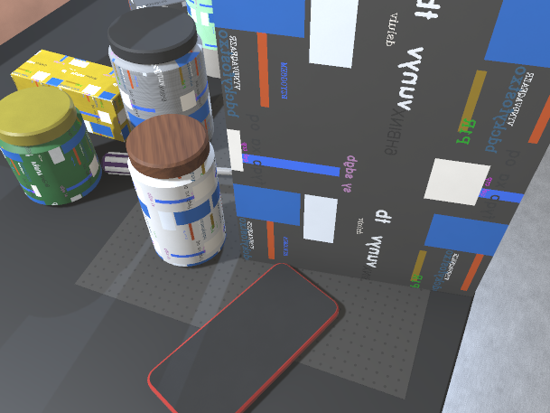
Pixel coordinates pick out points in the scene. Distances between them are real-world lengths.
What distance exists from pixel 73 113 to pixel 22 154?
57mm

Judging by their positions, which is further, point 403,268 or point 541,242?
point 541,242

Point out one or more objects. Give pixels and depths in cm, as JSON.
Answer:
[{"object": "jar", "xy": [160, 65], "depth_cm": 48.9}, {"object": "phone", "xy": [241, 351], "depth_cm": 41.9}]

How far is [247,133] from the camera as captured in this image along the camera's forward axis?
1.207 feet

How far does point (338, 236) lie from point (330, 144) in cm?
10.0

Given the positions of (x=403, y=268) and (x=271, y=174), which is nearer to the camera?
(x=271, y=174)

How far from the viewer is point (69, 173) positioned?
0.51 m

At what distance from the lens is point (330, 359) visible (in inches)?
16.55

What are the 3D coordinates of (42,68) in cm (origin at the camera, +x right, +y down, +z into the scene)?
(-25.4, -15.2, 59.3)

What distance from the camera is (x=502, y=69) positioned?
11.33 inches

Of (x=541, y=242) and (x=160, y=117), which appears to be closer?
(x=160, y=117)

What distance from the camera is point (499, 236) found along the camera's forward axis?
389 millimetres

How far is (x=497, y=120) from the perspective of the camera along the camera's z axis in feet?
1.03

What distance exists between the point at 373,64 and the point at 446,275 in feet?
0.70

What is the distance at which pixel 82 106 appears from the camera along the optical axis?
0.58 meters

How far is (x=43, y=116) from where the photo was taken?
1.575 feet

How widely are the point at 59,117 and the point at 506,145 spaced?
37.4 cm

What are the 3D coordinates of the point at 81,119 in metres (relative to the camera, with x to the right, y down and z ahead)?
(-0.182, -0.082, 0.507)
